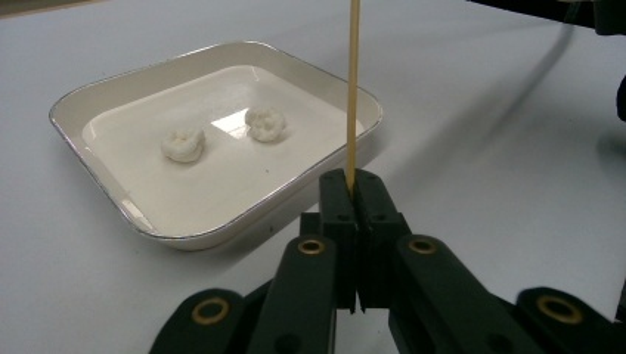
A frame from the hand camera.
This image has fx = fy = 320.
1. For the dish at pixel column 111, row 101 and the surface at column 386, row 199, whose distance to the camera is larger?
It's the dish at pixel column 111, row 101.
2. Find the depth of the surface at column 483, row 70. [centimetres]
That's 27.4 centimetres.
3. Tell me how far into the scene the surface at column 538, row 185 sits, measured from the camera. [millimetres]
Looks like 175 millimetres.
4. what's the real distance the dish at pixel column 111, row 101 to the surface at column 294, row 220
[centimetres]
The distance is about 15.0 centimetres.
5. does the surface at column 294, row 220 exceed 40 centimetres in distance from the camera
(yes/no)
no
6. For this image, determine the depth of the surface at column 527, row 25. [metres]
About 0.358 metres from the camera.
